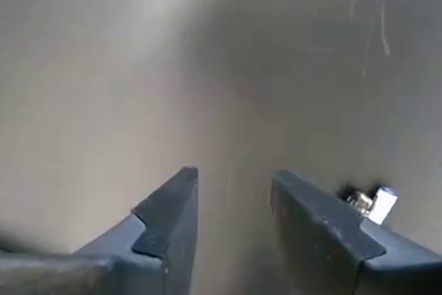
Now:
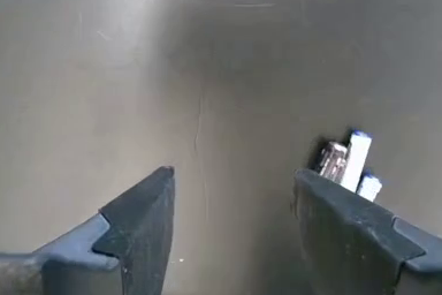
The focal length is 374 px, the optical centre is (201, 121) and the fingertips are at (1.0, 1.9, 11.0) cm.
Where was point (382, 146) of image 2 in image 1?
[405, 206]
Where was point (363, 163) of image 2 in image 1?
[384, 217]
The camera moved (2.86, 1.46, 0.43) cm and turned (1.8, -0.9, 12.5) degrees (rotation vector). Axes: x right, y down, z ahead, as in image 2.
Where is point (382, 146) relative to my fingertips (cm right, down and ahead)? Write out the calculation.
Match in image 1: (405, 206)
Lens distortion: small
With the camera's turn undone = (405, 206) rotated by (-1.8, 0.9, -12.5) degrees = (429, 172)
Disparity in x = 429 - 382 = 47 px
Pixels from centre = 429 - 201 = 228 px
Depth = (focal length × move right - pixels from centre × move ahead) / disparity = (374 × 2.86 - 228 × 0.43) / 47 = (1069.64 - 98.04) / 47 = 971.6 / 47 = 20.7 cm
Right of the camera = (x - centre x) × depth / focal length = (382 - 201) × 20.7 / 374 = 10.0 cm
Down from the camera = (y - centre y) × depth / focal length = (146 - 121) × 20.7 / 374 = 1.4 cm
Offset = (right, down, depth) - fingertips = (10.0, 1.4, 20.7) - (1.0, 1.9, 11.0) = (9.0, -0.5, 9.7) cm
Between the fingers? no
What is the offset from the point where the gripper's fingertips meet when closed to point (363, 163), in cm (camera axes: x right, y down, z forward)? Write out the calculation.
Match in image 1: (384, 217)
Lens distortion: small
With the camera's turn undone = (384, 217) rotated by (-1.8, 0.9, -12.5) degrees = (411, 187)
Disparity in x = 411 - 363 = 48 px
Pixels from centre = 411 - 201 = 210 px
Depth = (focal length × move right - pixels from centre × move ahead) / disparity = (374 × 2.86 - 210 × 0.43) / 48 = (1069.64 - 90.3) / 48 = 979.34 / 48 = 20.4 cm
Right of the camera = (x - centre x) × depth / focal length = (363 - 201) × 20.4 / 374 = 8.8 cm
Down from the camera = (y - centre y) × depth / focal length = (163 - 121) × 20.4 / 374 = 2.3 cm
Offset = (right, down, depth) - fingertips = (8.8, 2.3, 20.4) - (1.0, 1.9, 11.0) = (7.8, 0.4, 9.4) cm
Between the fingers? no
